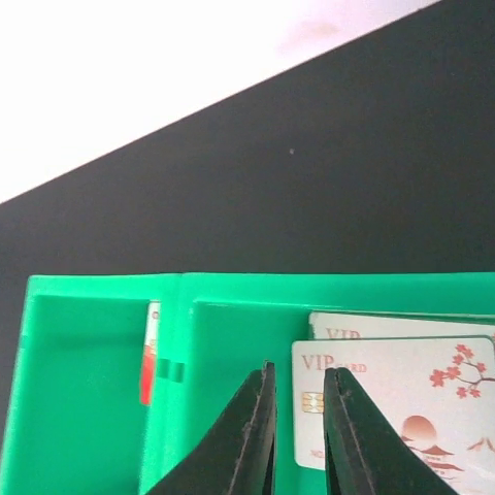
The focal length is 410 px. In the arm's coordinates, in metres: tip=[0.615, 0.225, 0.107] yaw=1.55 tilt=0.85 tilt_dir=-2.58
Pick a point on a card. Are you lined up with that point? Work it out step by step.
Card: at (443, 409)
Going straight down, the gripper lands at: (403, 370)
Error right in the image: about 0.014 m
Error up in the image: about -0.015 m
Image right, in the arm's axes = (cos(yaw), sin(yaw)) = (cos(1.55), sin(1.55)) = (0.021, 1.000)
Image up, in the arm's axes = (-sin(yaw), cos(yaw)) = (-1.000, 0.021)
Move = error right * image right + error up * image up = 0.014 * (0.021, 1.000) + (-0.015) * (-1.000, 0.021) = (0.015, 0.014) m
New position = tip + move = (0.615, 0.225) + (0.015, 0.014) = (0.630, 0.239) m
Length of the move = sqrt(0.015^2 + 0.014^2) = 0.021 m
Lined up (within 0.02 m)? 0.021 >= 0.02, so no
